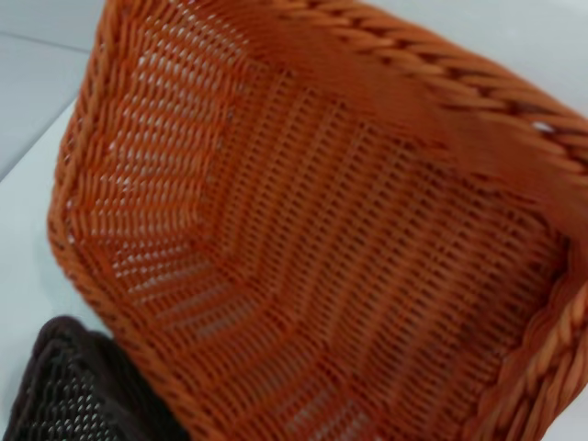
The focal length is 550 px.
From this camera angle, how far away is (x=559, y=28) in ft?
0.964

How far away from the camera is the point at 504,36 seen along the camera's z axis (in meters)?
0.307

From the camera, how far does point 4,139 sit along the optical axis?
48.9 centimetres
